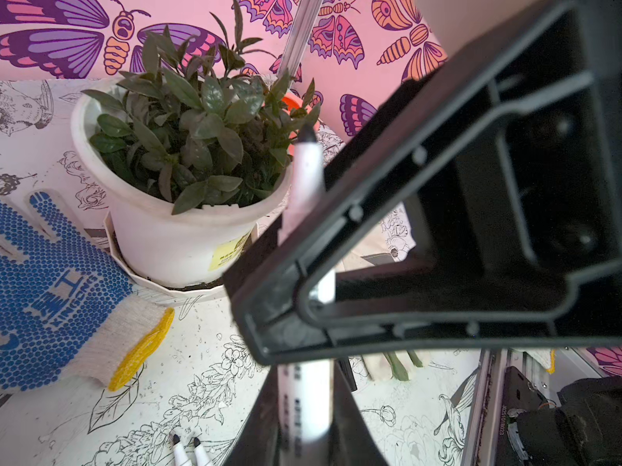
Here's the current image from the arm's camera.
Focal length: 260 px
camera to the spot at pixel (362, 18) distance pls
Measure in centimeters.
Roughly 55.4 centimeters.

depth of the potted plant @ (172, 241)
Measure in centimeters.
Close to 20.4 centimeters.

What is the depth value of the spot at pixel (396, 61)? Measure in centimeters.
The spot at pixel (396, 61) sits about 54.8 centimeters away.

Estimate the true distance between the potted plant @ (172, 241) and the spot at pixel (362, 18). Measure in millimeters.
601 millimeters or so.

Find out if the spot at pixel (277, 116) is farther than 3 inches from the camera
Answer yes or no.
yes

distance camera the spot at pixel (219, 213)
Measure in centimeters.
Looks like 18.0 centimeters.

